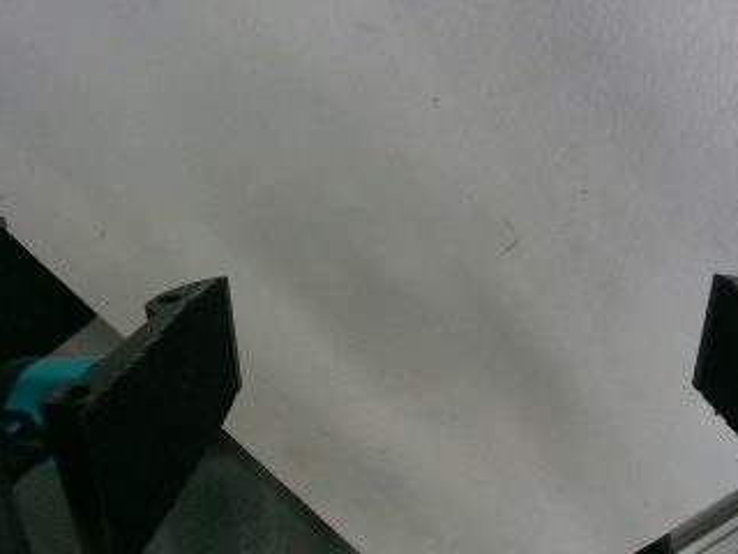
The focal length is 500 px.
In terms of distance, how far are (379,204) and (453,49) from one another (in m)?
0.04

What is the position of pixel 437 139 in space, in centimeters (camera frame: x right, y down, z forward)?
(1.8, -3.5, 12.8)

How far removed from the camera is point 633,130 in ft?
0.40

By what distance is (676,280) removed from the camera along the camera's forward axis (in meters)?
0.13

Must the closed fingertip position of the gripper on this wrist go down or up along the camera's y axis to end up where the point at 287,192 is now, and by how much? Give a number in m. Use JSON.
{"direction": "up", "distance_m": 0.029}

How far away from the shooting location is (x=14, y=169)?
0.14m

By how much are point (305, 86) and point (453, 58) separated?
3.7cm

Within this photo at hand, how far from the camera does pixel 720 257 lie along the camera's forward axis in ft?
0.42

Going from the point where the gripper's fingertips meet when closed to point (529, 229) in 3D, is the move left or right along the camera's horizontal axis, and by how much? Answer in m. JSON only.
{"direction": "right", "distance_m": 0.024}

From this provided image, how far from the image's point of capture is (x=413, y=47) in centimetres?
12.3

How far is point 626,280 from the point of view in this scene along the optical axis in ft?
0.43

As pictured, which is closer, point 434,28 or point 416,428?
point 434,28

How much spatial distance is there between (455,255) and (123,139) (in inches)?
3.59

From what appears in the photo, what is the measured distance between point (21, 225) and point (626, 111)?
16.2 centimetres

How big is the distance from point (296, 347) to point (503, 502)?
0.08 m

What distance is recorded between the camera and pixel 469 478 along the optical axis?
0.15 m

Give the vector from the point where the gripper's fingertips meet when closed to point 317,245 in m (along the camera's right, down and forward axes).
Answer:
(-0.032, -0.015, 0.025)

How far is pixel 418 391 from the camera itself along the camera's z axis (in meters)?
0.14

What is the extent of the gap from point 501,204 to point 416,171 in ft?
0.08

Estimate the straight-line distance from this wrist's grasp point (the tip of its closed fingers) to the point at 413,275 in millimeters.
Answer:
27

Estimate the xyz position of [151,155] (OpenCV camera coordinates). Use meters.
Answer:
(-0.056, -0.031, 0.134)

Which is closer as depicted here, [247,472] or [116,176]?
[116,176]

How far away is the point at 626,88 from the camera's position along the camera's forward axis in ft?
0.40

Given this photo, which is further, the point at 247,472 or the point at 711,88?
the point at 247,472

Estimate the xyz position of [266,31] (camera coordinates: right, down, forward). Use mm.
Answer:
(-25, -60, 125)
